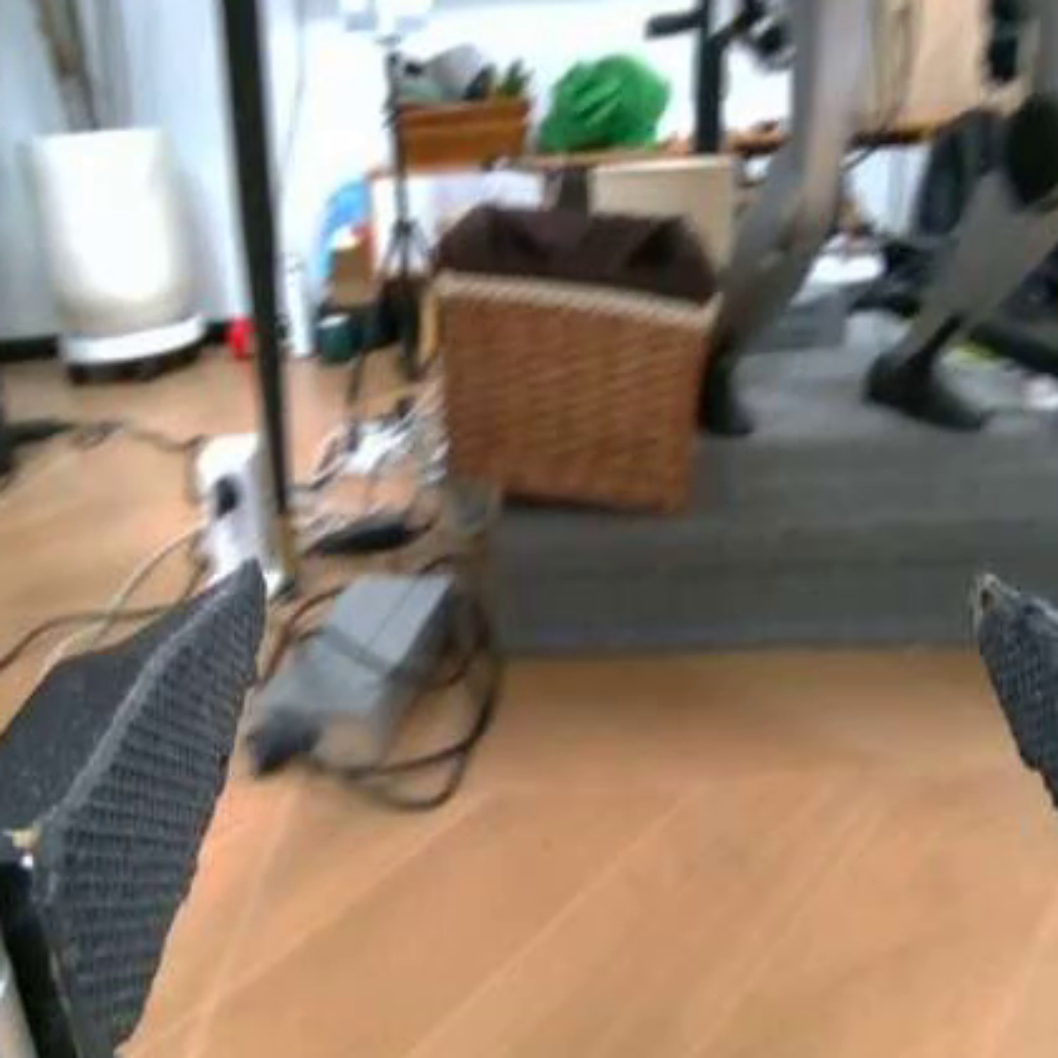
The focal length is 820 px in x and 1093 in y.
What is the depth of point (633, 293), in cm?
89.9
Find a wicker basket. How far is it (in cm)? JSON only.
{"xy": [573, 379], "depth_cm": 92.9}
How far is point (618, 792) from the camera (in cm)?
76.8
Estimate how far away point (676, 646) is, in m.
0.954
